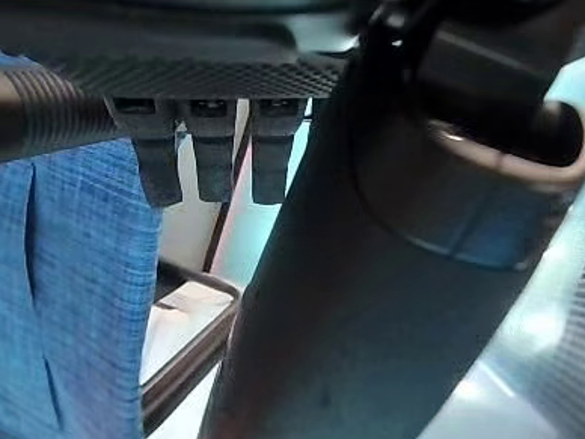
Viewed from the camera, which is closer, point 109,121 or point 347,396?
point 347,396

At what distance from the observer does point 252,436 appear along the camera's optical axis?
2.80 inches

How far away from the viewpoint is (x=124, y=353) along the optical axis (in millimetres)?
315

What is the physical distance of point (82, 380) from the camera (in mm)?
350

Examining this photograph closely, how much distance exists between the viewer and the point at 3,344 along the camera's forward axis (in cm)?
38.5

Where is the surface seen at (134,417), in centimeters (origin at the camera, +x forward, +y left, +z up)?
(34.3, 12.5, -15.6)

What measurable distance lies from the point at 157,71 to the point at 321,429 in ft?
0.190

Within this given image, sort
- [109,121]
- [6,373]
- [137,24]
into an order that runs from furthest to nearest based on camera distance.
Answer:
[6,373] → [109,121] → [137,24]

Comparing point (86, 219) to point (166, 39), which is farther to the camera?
point (86, 219)

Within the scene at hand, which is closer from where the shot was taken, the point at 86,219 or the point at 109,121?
the point at 109,121

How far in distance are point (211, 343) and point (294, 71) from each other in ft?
2.258

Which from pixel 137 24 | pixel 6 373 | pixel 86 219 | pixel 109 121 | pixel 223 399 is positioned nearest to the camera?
pixel 137 24

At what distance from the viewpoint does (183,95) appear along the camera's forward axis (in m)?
0.076

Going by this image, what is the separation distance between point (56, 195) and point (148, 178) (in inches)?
7.60

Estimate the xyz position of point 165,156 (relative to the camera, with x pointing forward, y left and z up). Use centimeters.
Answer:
(14.0, 3.9, 2.0)

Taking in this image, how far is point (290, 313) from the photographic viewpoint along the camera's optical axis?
0.060 meters

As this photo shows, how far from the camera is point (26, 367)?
38.1cm

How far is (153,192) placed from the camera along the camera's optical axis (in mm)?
152

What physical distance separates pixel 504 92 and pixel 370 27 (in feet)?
0.052

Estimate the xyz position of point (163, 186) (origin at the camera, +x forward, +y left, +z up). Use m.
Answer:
(0.150, 0.043, 0.011)

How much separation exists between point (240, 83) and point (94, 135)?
0.097 m

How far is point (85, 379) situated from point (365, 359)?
1.167ft

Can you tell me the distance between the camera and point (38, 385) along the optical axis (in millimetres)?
385
